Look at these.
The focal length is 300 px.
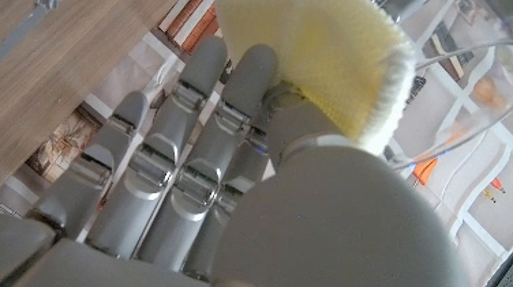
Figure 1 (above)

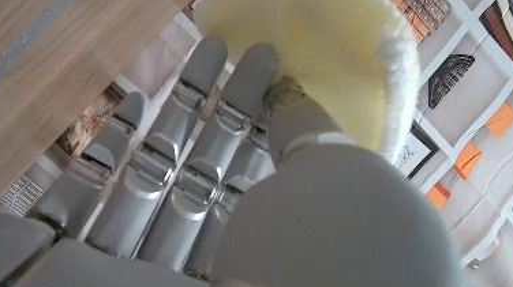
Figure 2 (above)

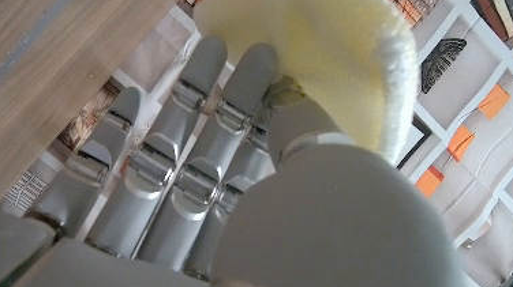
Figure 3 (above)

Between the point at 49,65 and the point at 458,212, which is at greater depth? point at 458,212
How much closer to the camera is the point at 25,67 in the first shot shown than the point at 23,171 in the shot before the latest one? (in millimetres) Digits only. 149
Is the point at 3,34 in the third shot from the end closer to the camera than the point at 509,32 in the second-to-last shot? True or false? true
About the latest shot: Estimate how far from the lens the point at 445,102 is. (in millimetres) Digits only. 700
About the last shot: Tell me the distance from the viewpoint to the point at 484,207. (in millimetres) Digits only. 725
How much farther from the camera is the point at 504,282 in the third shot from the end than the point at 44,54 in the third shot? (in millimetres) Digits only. 1150
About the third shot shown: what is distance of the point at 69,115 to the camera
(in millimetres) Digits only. 468
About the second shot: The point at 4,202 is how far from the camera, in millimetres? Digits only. 445
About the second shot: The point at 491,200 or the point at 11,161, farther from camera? point at 491,200
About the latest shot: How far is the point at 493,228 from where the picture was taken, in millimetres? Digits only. 732
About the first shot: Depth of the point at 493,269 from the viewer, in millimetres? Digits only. 760
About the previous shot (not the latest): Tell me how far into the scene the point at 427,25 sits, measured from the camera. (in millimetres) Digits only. 674
